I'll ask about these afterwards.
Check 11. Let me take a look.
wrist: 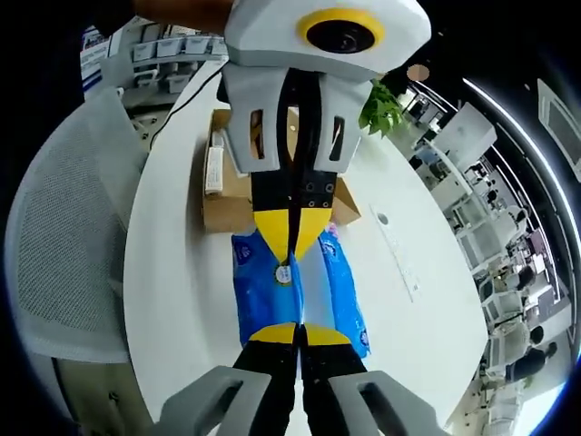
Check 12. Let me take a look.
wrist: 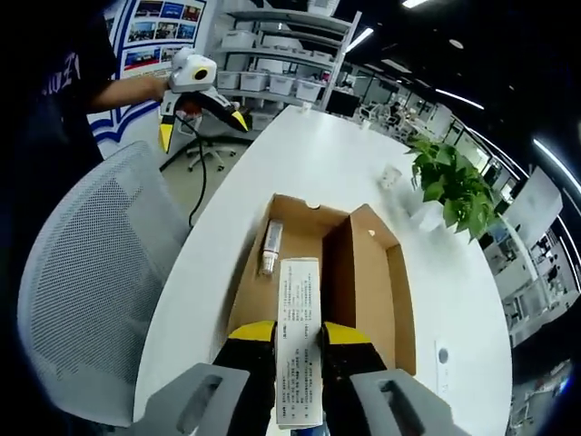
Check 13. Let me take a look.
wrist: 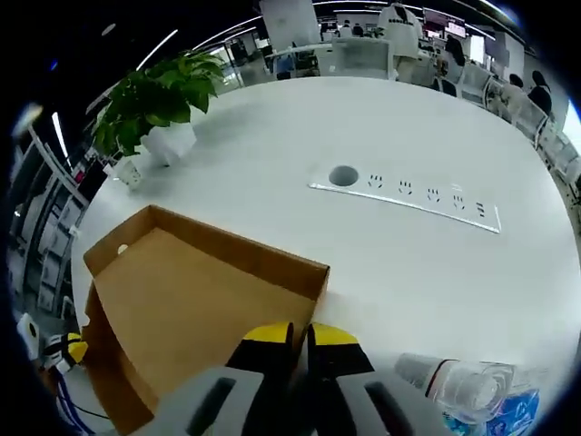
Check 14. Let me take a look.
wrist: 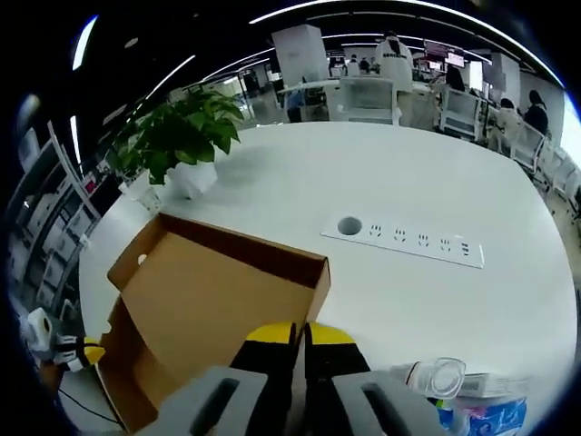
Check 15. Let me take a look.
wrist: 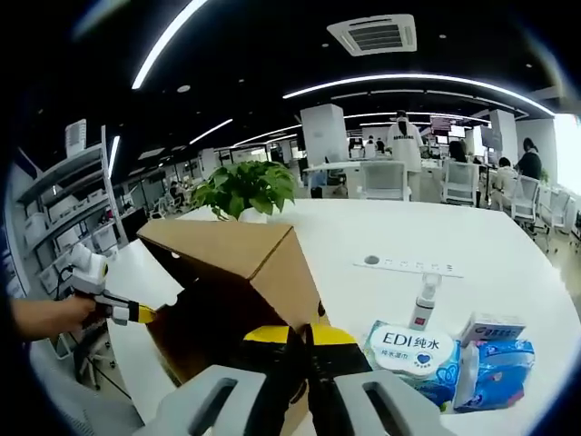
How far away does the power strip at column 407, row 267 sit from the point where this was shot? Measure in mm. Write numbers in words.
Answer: Four hundred eleven millimetres.
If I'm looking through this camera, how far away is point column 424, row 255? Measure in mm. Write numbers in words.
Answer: Four hundred thirty-nine millimetres.
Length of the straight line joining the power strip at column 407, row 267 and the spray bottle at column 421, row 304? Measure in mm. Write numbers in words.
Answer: Two hundred twenty-six millimetres.
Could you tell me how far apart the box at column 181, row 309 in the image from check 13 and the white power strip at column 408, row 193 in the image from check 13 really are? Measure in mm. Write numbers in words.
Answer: Three hundred five millimetres.
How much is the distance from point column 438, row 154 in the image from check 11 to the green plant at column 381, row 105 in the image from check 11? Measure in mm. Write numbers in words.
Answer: Three thousand one hundred seventy-seven millimetres.
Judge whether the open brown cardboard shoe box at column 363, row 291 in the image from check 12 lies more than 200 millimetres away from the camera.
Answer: Yes.
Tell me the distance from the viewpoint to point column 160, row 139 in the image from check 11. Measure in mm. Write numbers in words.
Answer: Three hundred fifty-one millimetres.
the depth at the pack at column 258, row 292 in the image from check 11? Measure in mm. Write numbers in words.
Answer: One hundred forty-one millimetres.
